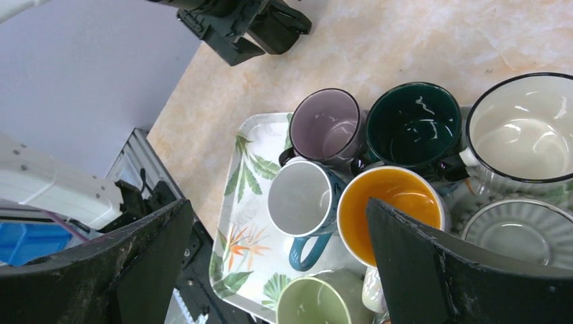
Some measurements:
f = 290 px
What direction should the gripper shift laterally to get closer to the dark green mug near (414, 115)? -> right
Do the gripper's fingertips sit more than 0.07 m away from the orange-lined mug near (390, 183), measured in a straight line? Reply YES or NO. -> YES
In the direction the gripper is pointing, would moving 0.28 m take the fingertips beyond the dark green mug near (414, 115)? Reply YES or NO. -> YES
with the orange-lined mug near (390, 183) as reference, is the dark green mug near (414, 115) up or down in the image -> up
